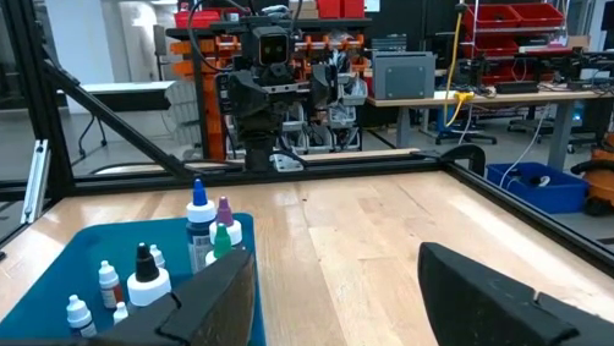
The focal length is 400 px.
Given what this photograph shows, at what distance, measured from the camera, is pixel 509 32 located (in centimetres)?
339.0

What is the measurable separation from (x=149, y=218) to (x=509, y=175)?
2591 mm

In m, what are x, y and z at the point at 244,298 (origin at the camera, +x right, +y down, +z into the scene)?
(-0.014, 0.028, 0.085)

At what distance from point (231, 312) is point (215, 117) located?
107.52 inches

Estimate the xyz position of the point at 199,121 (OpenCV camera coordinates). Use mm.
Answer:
(-730, -347, 2698)

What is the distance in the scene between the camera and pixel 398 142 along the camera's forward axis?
246.4 cm

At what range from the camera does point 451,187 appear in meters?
0.700

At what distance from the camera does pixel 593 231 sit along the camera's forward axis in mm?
2316

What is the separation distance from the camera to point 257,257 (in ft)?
1.590

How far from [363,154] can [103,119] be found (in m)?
0.523

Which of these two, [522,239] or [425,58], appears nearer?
[522,239]

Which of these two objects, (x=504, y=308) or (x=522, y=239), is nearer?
(x=504, y=308)

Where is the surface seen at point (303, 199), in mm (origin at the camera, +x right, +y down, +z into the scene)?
(-6, 46, 672)

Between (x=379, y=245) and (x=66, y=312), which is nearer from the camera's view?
(x=66, y=312)

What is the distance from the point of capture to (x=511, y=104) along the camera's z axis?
2.323 m

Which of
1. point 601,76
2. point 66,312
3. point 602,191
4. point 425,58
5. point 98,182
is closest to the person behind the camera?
point 66,312

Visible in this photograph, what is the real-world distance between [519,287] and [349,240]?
0.451 metres

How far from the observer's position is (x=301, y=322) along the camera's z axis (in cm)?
36.5

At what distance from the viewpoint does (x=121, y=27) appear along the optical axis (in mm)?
4255

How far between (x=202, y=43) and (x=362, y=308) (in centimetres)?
248.7

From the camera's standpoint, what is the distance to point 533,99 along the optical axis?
2.347 metres

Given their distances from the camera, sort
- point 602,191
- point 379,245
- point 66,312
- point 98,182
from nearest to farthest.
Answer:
point 66,312 → point 379,245 → point 98,182 → point 602,191

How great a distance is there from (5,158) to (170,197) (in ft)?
11.563
